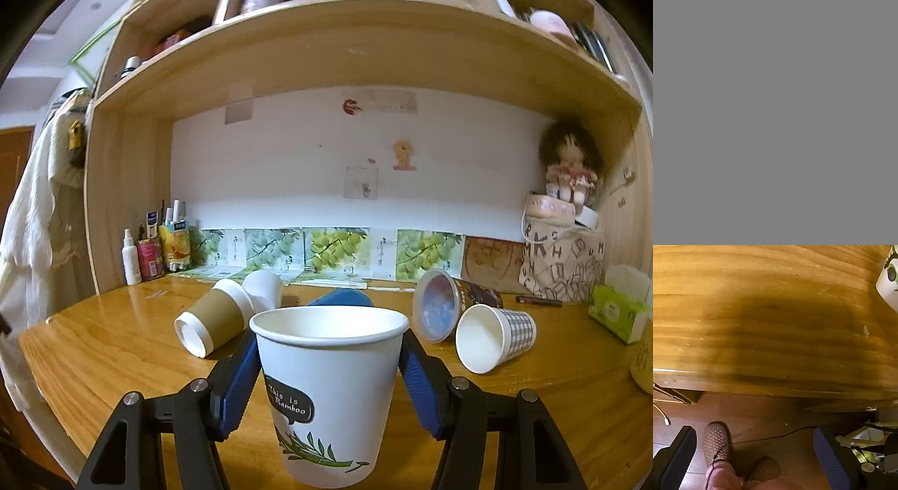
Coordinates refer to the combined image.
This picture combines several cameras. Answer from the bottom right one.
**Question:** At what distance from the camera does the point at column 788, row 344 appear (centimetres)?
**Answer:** About 14.0 cm

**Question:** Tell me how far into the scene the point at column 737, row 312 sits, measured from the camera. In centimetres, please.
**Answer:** About 13.5 cm

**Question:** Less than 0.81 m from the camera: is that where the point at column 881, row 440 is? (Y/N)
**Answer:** Y

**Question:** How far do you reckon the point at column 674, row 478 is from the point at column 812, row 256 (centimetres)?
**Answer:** About 21.6 cm

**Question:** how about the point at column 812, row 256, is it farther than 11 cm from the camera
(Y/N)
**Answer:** Y

